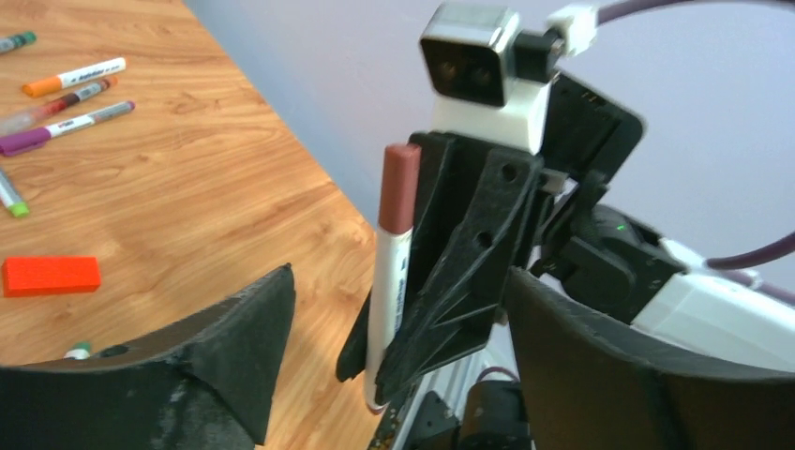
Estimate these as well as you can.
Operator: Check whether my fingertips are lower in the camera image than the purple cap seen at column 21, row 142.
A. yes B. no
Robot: A. yes
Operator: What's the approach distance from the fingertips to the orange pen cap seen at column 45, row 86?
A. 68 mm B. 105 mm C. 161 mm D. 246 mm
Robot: D. 246 mm
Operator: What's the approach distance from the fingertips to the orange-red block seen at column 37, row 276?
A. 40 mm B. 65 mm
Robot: B. 65 mm
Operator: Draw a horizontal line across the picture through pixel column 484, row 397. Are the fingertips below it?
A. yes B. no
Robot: B. no
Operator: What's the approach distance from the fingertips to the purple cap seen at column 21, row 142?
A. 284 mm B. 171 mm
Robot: B. 171 mm
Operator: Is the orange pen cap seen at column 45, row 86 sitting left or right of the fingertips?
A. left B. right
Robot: A. left
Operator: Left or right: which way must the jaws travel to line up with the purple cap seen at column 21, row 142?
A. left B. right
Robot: A. left
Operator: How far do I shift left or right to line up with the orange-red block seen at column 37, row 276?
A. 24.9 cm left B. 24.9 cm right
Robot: A. 24.9 cm left
